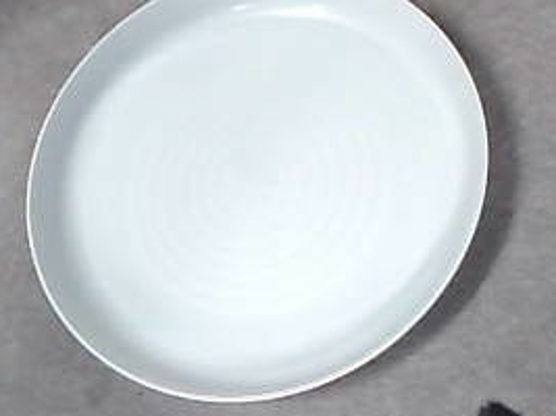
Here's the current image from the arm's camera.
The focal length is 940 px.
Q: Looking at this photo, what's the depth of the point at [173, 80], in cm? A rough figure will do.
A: 41 centimetres
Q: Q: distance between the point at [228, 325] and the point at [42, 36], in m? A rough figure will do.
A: 0.18 metres
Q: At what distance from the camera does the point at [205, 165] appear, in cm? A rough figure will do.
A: 39 centimetres
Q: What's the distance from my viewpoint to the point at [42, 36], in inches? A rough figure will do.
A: 17 inches
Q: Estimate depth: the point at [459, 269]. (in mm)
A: 353 millimetres
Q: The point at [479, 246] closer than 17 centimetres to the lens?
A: nope
